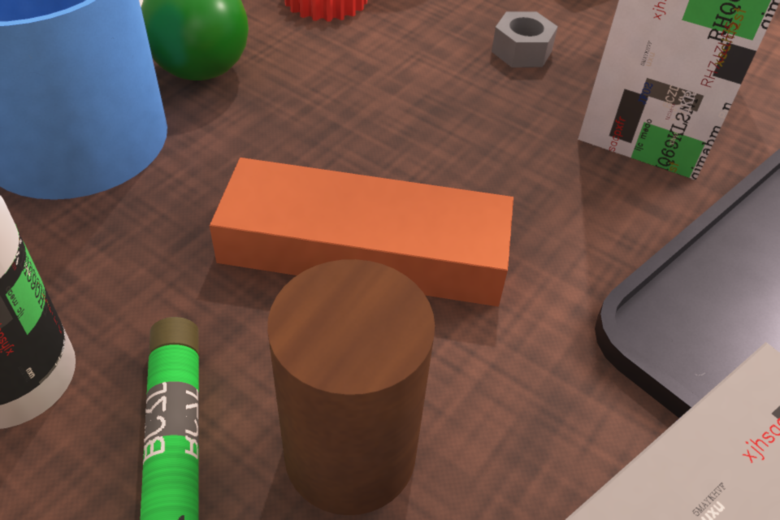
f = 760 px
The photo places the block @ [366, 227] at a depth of 0.322 m.
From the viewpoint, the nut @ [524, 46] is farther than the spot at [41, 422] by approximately 0.152 m.
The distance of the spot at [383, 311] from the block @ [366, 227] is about 0.103 m.
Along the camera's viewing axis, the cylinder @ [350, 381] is 0.207 m out.
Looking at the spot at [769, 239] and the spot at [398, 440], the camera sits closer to the spot at [398, 440].
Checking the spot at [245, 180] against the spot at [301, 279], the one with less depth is the spot at [301, 279].
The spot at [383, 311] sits 0.223 m from the camera.
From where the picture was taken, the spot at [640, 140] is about 0.386 m away.
